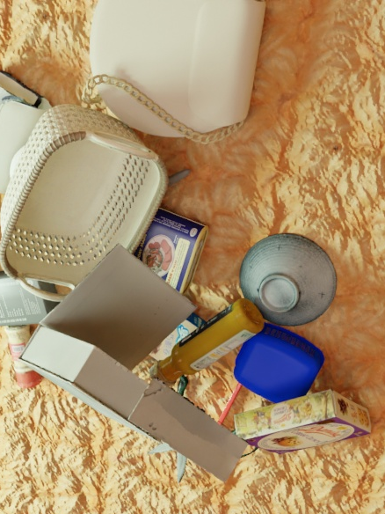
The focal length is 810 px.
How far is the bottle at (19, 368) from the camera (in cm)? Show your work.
Edges: (16, 326), (31, 388)
Physical size ≈ 10.4 cm
Size in pixels = √((31 - 16)² + (388 - 326)²) = 64 px
Distance = focal length · physical size / size in pixels = 810 · 10.4 / 64 = 131.6 cm
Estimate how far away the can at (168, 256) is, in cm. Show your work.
Edges: (200, 222), (170, 286)
Physical size ≈ 10.0 cm
Size in pixels = √((200 - 170)² + (286 - 222)²) = 71 px
Distance = focal length · physical size / size in pixels = 810 · 10.0 / 71 = 114.1 cm
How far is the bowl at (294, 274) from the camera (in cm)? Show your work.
Edges: (239, 279), (337, 279)
Physical size ≈ 13.3 cm
Size in pixels = 337 - 239 = 98 px
Distance = focal length · physical size / size in pixels = 810 · 13.3 / 98 = 109.9 cm
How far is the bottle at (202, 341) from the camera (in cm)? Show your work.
Edges: (158, 379), (258, 309)
Physical size ≈ 17.3 cm
Size in pixels = √((258 - 158)² + (379 - 309)²) = 122 px
Distance = focal length · physical size / size in pixels = 810 · 17.3 / 122 = 114.9 cm
